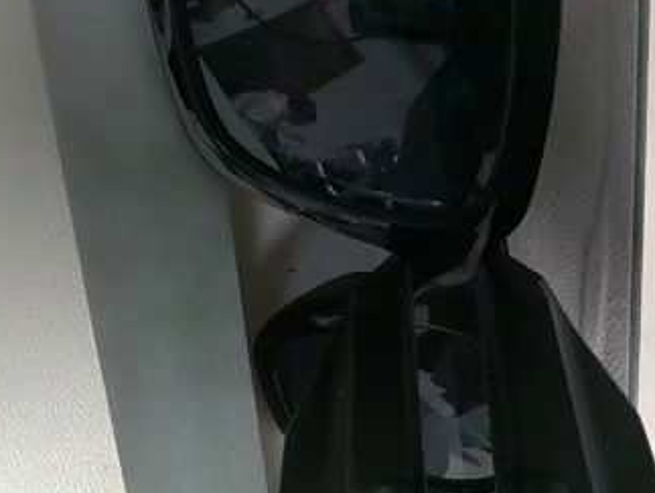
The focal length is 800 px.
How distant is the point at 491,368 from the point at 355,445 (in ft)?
0.070

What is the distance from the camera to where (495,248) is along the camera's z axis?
11.5 centimetres

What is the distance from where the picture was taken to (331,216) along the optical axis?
11.9cm

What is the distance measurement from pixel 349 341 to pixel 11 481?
0.087 meters

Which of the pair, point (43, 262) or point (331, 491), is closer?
point (331, 491)

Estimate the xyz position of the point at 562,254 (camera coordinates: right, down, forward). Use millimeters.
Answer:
(42, 1, 140)

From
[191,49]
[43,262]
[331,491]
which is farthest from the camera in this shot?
[43,262]

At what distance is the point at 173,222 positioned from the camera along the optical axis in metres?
0.127

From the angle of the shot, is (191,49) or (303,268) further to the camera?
(303,268)

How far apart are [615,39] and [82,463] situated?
0.125 m

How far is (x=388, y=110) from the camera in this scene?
11.1cm

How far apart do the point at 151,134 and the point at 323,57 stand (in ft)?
0.100

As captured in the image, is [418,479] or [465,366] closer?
[418,479]

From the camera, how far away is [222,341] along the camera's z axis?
0.134 metres

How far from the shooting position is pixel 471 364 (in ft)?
0.407

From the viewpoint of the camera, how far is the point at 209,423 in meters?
0.137

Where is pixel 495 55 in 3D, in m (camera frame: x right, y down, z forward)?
(0.022, -0.025, 0.102)

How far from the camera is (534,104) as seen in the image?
10.2 cm

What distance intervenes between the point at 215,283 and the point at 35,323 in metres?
0.040

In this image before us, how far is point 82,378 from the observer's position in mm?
155

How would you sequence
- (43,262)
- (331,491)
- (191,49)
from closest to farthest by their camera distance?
1. (331,491)
2. (191,49)
3. (43,262)

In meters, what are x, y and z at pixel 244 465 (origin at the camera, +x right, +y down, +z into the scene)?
(-0.014, 0.038, 0.141)

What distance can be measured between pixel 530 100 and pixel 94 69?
65 millimetres
